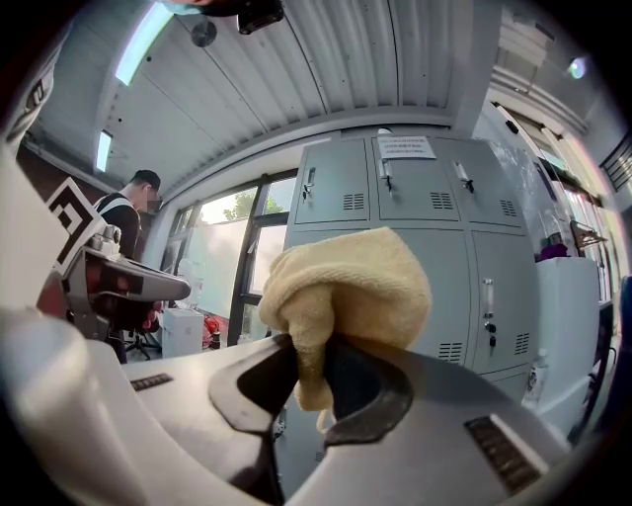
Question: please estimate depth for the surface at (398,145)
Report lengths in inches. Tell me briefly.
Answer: From the lens, the surface at (398,145) is about 18.8 inches away.

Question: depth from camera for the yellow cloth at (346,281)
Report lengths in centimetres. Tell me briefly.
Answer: The camera sees the yellow cloth at (346,281) at a depth of 8.0 centimetres.

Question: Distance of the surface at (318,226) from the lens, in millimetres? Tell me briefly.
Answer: From the viewpoint of this photo, the surface at (318,226) is 489 millimetres away.

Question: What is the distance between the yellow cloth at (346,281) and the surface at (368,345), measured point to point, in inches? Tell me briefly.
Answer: The estimated distance from the surface at (368,345) to the yellow cloth at (346,281) is 1.5 inches.

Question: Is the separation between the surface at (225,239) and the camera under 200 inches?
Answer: Yes

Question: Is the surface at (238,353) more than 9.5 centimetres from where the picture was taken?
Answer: No

